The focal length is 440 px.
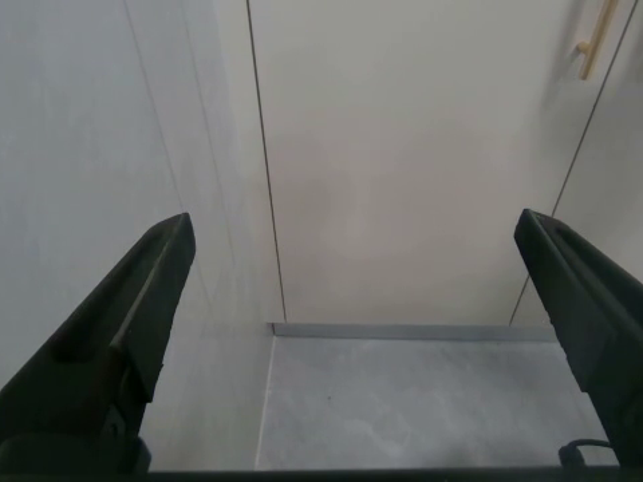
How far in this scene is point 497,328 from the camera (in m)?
0.816

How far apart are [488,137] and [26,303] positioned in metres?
0.486

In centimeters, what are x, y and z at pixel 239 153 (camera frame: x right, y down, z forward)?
(-10.2, -10.8, 54.0)

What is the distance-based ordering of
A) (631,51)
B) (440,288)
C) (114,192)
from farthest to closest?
(440,288) → (631,51) → (114,192)

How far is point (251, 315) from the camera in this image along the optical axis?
2.029ft

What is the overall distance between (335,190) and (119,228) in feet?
1.163

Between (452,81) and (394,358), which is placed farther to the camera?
(394,358)

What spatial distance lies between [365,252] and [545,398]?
1.479ft

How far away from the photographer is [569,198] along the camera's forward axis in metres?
0.570

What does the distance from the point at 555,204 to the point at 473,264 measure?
143 millimetres

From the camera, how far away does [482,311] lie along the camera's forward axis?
2.409 feet

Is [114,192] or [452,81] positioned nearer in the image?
[114,192]

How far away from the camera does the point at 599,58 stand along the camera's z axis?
45.5cm

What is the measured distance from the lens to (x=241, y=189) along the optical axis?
1.801 ft

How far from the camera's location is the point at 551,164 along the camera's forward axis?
540 millimetres

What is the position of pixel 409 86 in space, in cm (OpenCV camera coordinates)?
(9.5, -16.9, 47.6)

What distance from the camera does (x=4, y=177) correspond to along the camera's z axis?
159 mm

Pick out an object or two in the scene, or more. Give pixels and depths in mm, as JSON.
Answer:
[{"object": "grey floor", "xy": [407, 415], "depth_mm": 752}]
